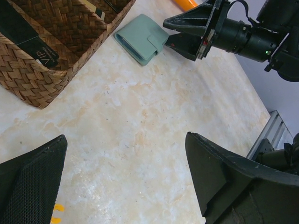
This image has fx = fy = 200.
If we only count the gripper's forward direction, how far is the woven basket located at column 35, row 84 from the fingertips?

~2.8 inches.

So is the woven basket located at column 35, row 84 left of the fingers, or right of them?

Left.

